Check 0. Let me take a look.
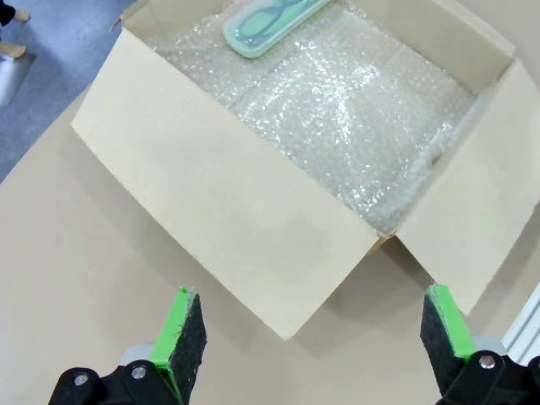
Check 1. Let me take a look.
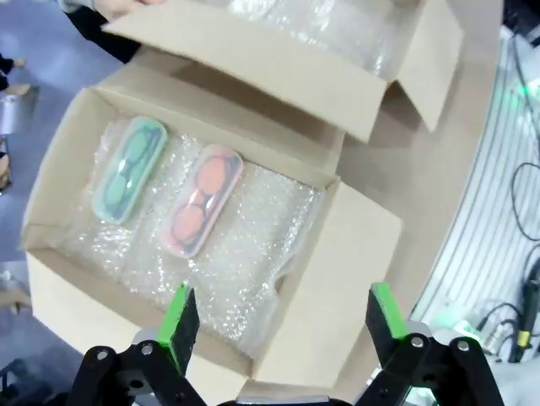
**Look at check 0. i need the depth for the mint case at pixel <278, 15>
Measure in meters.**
0.452

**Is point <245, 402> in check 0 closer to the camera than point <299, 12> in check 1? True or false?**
true

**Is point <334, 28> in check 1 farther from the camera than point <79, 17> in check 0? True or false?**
false

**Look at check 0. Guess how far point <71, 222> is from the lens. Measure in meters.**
0.437

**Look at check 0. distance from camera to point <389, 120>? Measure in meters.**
0.435

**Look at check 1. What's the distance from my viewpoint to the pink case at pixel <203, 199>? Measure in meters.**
0.423

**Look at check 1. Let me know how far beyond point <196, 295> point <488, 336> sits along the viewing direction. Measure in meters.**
0.127

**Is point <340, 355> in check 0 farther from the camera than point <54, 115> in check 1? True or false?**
false

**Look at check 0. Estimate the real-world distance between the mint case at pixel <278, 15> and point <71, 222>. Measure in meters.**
0.358

